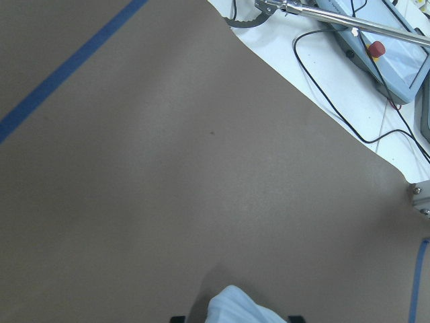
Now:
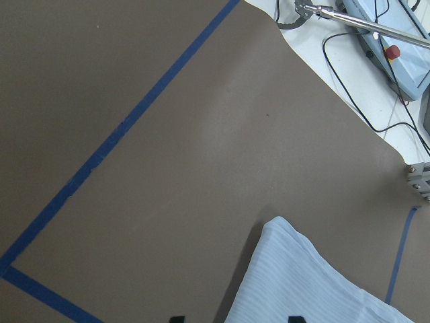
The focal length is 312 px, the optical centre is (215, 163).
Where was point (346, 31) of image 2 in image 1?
[319, 28]
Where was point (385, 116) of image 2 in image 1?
[375, 124]
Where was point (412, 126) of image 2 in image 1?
[408, 133]
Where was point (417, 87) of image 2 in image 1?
[409, 88]
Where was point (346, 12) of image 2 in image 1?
[317, 6]
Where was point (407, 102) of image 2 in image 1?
[399, 106]
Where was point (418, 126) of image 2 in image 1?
[415, 133]
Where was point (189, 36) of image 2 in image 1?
[88, 30]
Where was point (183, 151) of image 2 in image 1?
[71, 198]
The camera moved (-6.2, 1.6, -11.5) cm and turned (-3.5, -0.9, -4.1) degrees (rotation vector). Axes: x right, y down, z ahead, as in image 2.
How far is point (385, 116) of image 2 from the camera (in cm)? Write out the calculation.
In image 1: (375, 124)
Lens distortion: small
Without the rotation = (375, 124) rotated by (3.5, 0.9, 4.1) degrees = (386, 116)
Parallax in x = 386 - 385 = 1 px, too small to triangulate
Estimated depth ≈ 67.9 cm
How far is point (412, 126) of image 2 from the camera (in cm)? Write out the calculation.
In image 1: (408, 133)
Lens distortion: small
Without the rotation = (408, 133) rotated by (3.5, 0.9, 4.1) degrees = (418, 128)
Parallax in x = 418 - 412 = 6 px, too small to triangulate
Estimated depth ≈ 72.1 cm
